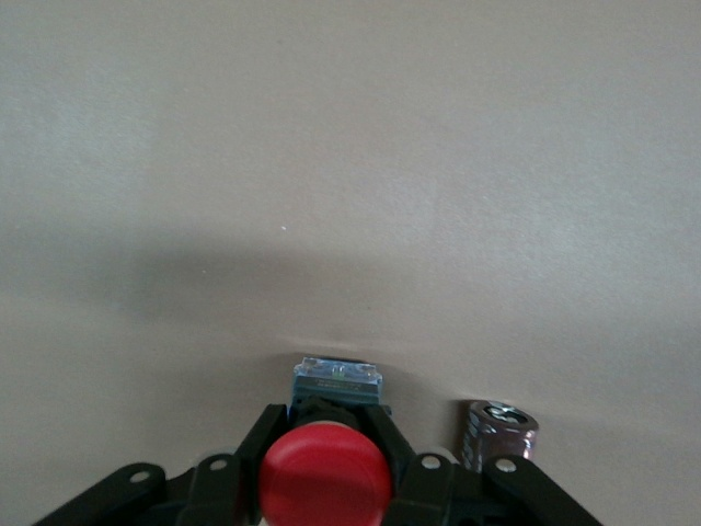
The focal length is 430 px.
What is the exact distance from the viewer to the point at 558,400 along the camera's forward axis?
0.203m

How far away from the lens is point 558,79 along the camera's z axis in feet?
0.631

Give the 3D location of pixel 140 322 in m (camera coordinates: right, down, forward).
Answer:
(-0.101, 0.026, 0.200)

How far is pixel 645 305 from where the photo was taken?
200 millimetres

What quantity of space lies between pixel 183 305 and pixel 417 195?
121 mm

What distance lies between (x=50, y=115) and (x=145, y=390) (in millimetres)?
135

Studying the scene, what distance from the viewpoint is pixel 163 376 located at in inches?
7.93

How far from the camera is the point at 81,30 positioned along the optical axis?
7.51 inches

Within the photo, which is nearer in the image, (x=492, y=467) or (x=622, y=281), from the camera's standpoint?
(x=492, y=467)

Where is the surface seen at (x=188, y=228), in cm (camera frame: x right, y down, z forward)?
(-7.7, -1.8, 19.7)

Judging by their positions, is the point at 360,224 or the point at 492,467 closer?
the point at 492,467

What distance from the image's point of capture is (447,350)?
201 millimetres

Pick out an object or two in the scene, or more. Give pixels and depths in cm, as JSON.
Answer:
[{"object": "red button", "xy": [325, 477], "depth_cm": 12.1}]

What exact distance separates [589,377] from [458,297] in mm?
75

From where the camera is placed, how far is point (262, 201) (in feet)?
0.643

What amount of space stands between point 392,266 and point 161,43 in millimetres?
146

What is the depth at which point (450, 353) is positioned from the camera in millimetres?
201
